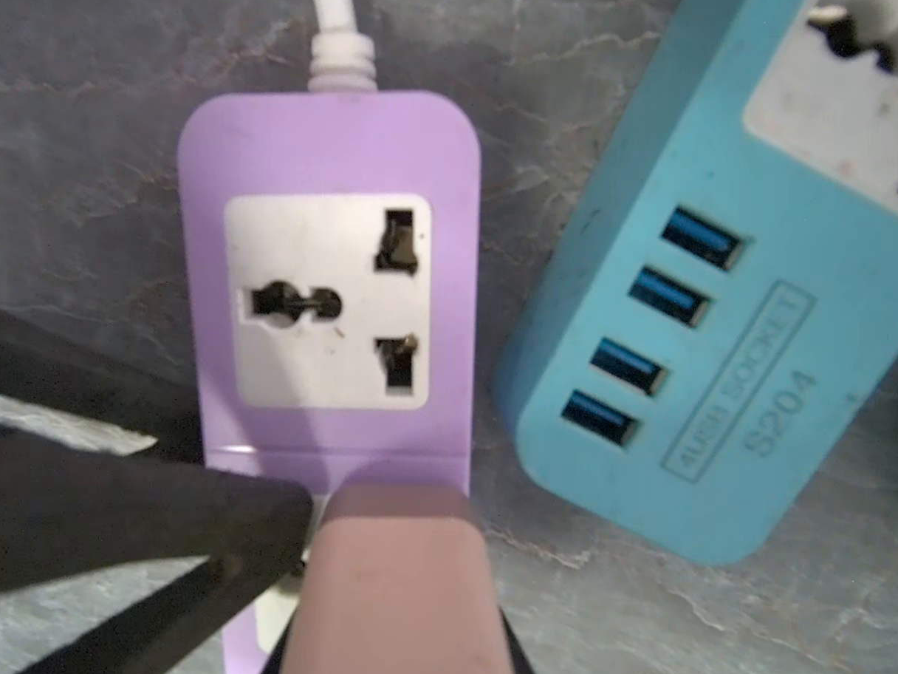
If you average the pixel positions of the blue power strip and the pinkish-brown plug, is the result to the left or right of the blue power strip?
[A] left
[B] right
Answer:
[A]
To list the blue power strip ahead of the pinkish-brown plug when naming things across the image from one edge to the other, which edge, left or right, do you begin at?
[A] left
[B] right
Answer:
[B]
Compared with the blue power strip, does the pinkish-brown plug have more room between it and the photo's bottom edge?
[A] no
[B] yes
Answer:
[A]
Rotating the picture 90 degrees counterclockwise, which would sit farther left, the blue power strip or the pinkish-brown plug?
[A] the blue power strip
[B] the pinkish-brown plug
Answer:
[A]
